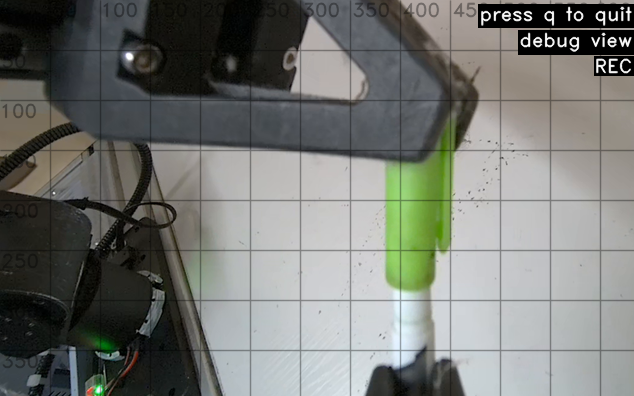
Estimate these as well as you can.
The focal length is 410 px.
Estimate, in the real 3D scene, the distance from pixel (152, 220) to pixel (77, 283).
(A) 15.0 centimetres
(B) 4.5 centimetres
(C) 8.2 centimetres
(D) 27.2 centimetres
A
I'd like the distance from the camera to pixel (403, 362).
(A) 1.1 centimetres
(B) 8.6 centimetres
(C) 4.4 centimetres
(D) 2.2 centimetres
B
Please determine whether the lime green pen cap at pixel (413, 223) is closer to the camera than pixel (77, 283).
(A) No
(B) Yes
B
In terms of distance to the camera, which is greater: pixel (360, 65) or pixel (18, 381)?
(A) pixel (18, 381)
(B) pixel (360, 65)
A
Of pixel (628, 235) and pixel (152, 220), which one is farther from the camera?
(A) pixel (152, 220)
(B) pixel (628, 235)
A
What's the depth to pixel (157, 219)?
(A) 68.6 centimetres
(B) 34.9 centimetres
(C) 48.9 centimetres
C
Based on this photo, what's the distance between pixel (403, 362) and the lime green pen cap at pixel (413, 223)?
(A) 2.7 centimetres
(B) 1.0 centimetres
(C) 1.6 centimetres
A
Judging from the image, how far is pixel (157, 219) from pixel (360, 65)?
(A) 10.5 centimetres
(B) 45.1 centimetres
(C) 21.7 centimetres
B
